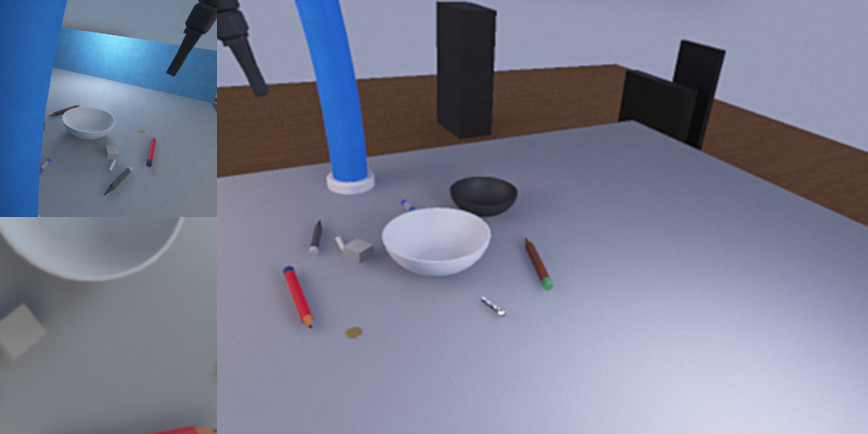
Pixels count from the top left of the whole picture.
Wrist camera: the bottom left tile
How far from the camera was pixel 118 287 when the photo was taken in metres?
0.45

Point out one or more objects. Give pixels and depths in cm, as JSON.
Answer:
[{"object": "block", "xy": [17, 332], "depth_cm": 38.9}]

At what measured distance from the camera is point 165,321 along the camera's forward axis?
45.2cm

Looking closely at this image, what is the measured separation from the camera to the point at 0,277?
41.5 centimetres

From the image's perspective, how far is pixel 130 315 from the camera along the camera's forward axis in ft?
1.45

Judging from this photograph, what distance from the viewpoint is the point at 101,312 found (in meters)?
0.44
